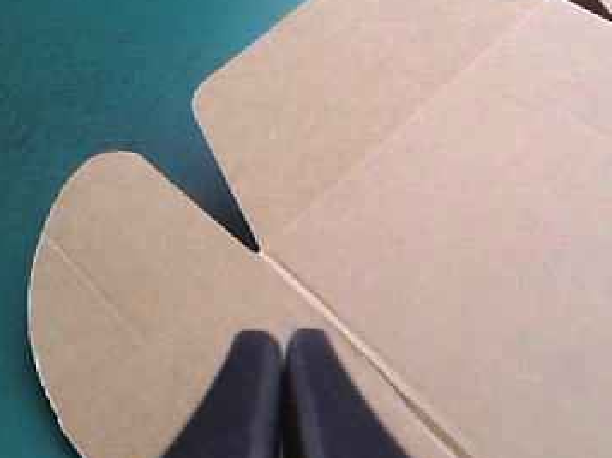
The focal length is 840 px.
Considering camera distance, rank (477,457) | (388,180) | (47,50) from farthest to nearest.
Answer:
1. (47,50)
2. (388,180)
3. (477,457)

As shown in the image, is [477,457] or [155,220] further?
[155,220]

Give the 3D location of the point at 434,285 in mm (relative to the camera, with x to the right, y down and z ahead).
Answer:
(49, 21, 327)

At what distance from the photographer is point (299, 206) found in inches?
14.00

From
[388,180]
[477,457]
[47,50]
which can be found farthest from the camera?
[47,50]

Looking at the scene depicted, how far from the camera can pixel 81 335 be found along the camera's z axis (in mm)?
342

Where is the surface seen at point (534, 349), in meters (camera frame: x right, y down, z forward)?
(0.081, 0.042, 0.310)

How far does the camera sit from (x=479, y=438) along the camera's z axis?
0.297m

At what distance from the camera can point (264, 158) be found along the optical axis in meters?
0.373

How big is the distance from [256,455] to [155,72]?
0.420 meters

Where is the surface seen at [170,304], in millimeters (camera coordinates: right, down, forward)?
(-54, 30, 338)

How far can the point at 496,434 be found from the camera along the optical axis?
0.975 feet

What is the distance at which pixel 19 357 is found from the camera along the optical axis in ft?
1.125

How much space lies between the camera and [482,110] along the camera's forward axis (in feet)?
1.211

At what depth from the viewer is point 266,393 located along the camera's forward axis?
0.100 metres

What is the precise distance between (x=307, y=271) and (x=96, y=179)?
0.113 metres

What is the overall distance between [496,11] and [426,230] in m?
0.127

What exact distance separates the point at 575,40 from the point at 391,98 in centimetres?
8.7

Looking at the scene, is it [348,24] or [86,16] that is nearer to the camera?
[348,24]

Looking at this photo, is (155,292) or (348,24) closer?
(155,292)

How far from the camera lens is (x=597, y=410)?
0.297 metres

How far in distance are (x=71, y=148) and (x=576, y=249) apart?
0.252 m

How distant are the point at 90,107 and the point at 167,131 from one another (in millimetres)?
48
